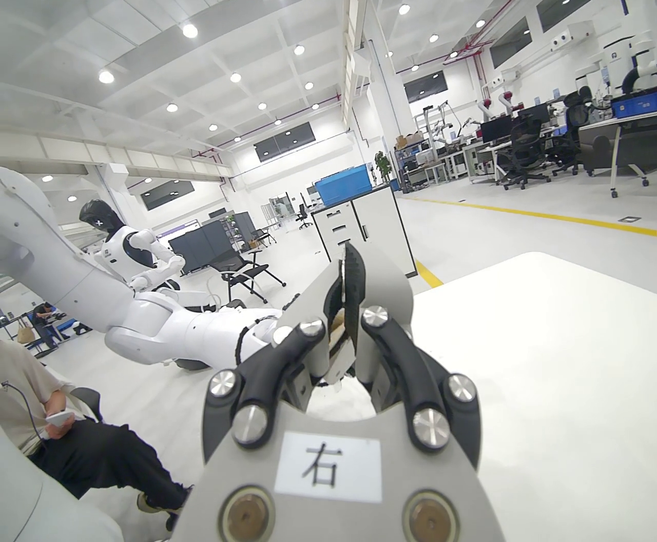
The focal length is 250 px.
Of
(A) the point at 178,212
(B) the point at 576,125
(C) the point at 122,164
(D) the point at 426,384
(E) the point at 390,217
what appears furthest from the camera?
(A) the point at 178,212

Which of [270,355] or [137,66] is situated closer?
[270,355]

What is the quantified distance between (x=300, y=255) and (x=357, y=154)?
3760 millimetres

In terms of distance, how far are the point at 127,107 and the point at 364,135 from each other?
515.6 cm

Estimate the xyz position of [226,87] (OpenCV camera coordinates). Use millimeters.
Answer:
(-2005, -3405, 4744)

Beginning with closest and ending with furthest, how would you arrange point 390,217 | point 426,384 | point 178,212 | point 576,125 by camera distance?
point 426,384, point 390,217, point 576,125, point 178,212

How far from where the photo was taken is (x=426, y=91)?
20.859 ft

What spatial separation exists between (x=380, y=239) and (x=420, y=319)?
5.466 feet

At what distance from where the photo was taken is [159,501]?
0.755 metres

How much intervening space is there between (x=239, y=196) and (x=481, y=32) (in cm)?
734.5

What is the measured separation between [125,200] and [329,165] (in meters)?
4.689

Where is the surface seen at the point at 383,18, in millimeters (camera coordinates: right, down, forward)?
(1079, -4545, 4400)

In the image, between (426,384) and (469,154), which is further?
(469,154)

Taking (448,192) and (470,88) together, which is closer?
(448,192)

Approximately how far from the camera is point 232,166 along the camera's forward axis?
260.23 inches

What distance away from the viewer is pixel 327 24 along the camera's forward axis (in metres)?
4.103

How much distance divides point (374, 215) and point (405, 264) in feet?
1.813

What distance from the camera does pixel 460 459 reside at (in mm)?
51

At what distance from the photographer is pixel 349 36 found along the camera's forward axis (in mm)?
4251

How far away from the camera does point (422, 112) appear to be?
6303 millimetres

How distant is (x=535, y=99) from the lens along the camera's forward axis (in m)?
5.064

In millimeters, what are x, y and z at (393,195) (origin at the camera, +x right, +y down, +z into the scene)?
(550, -522, 2026)

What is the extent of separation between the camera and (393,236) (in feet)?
7.028
